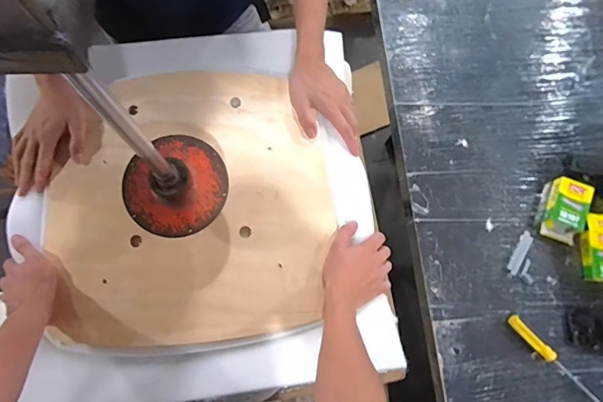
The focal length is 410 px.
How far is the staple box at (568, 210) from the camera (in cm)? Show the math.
Edge pixels: (573, 179), (553, 239)
Actual size ≈ 15.0 cm
Size in pixels = sqrt((573 - 553)^2 + (239 - 179)^2) = 63 px
Distance = focal length * actual size / size in pixels = 410 * 15.0 / 63 = 97.6 cm
